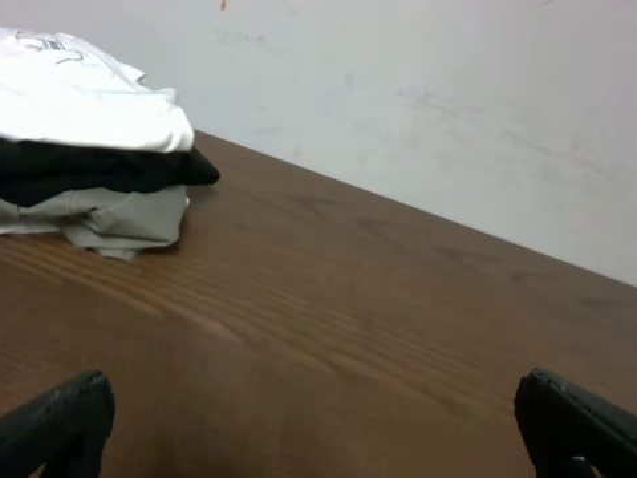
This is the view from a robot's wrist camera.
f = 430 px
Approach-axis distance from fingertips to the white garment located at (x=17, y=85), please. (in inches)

9.4

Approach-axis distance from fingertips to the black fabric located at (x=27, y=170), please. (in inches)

7.9

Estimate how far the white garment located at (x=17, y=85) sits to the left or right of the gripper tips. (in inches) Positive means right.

-8.1

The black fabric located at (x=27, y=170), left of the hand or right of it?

left

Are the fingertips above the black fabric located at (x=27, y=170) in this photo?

no

